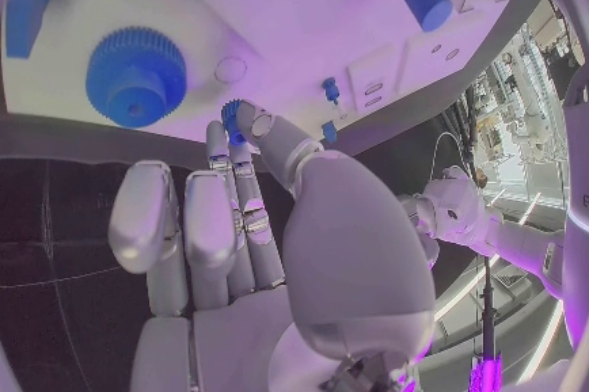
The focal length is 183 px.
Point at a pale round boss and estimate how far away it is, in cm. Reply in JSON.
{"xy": [229, 71], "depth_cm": 11.8}
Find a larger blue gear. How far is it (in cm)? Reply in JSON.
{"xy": [136, 76], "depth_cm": 6.7}
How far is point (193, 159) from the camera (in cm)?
22.4
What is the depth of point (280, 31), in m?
0.091
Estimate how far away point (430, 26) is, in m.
0.052
